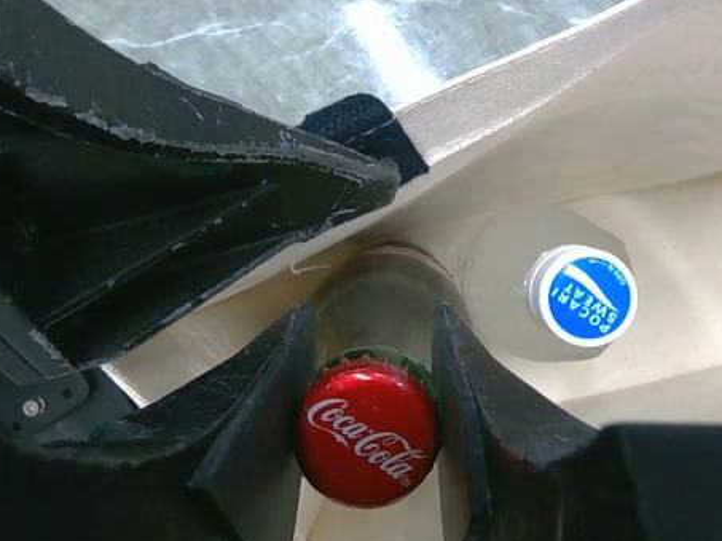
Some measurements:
Operator: Reading the image from right to left, which do you come to first, the blue cap at [582, 291] or the red Coca-Cola cap at [370, 417]?
Robot: The blue cap.
Operator: If the image were mirrored left-to-right, which side would the red Coca-Cola cap at [370, 417] be on relative to the blue cap at [582, 291], right or left?
Robot: Right.
Operator: A time-of-flight sensor at the camera times light round trips. Which gives the longer round trip: the blue cap at [582, 291] or the red Coca-Cola cap at [370, 417]?
Robot: The blue cap.
